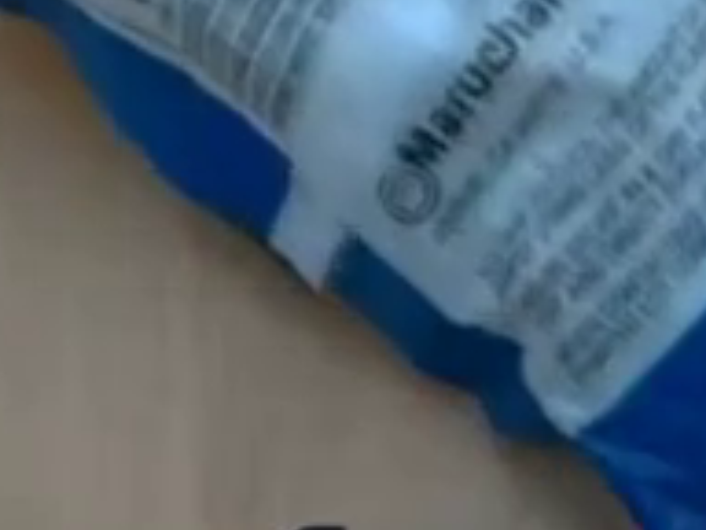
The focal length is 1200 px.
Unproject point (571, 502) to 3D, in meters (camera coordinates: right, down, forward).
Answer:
(0.021, 0.023, 0.111)

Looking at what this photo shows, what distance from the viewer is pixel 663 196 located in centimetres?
9.3

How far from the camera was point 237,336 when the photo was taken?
0.121 metres

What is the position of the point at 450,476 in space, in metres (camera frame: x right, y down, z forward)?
(0.010, 0.020, 0.113)

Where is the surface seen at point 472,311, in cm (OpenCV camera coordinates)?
(1.0, 0.4, 10.0)

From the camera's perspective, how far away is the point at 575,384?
9.6 cm

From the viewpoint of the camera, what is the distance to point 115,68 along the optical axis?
109 mm

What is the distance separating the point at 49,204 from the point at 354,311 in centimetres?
3.4

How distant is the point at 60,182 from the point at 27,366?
0.067 ft

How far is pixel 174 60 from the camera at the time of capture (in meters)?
0.104

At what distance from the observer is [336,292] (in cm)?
11.0

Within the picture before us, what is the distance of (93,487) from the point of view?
0.378ft

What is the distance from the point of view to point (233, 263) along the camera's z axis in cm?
12.4

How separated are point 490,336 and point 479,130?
0.058 ft

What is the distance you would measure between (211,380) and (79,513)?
0.018m

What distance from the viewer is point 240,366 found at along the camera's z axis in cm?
11.9

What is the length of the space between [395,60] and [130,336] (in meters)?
0.043
